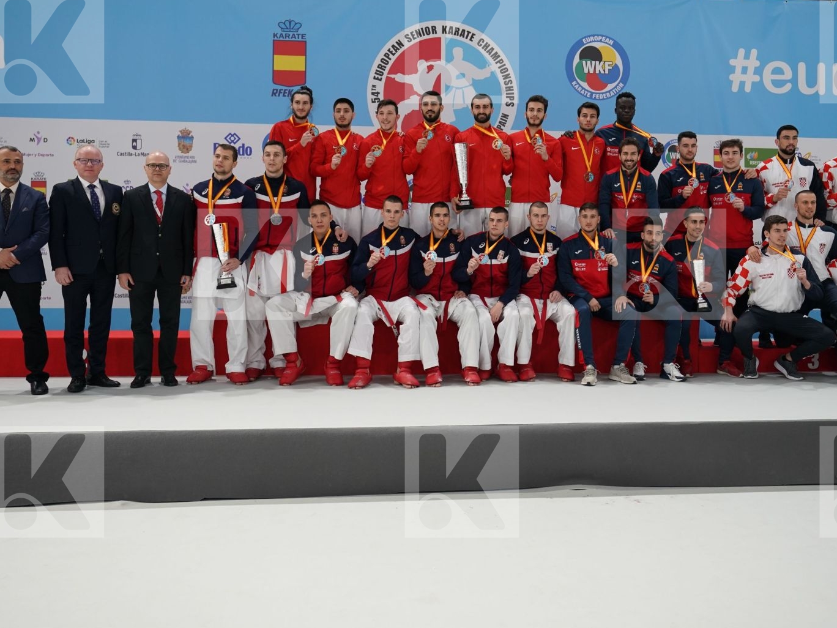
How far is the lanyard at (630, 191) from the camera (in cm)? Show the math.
Edge pixels: (623, 171), (626, 208)
Physical size ≈ 30.9 cm
Size in pixels = √((626 − 623)² + (208 − 171)²) = 37 px
Focal length ≈ 860 px
Depth = focal length × physical size ÷ size in pixels = 860 × 30.9 ÷ 37 = 718.2 cm
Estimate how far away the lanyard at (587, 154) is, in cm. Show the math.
Edge pixels: (580, 127), (591, 181)
Physical size ≈ 45.9 cm
Size in pixels = √((591 − 580)² + (181 − 127)²) = 55 px
Depth = focal length × physical size ÷ size in pixels = 860 × 45.9 ÷ 55 = 717.7 cm
